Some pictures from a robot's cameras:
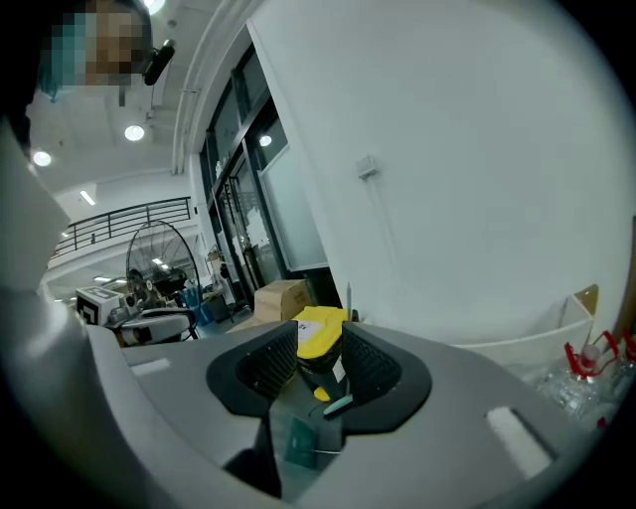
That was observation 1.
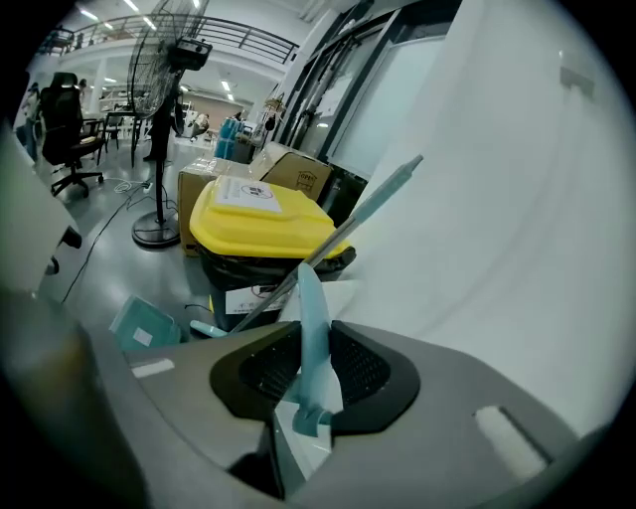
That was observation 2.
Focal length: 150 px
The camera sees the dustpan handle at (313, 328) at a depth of 0.097 metres.
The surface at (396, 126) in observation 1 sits 0.479 metres from the camera.
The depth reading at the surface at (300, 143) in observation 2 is 1.635 metres.
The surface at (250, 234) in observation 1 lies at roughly 2.125 metres from the camera.
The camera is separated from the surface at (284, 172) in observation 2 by 0.669 metres.
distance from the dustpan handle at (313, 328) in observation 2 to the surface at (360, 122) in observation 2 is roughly 1.298 metres
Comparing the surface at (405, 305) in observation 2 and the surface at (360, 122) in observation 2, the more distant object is the surface at (360, 122) in observation 2.
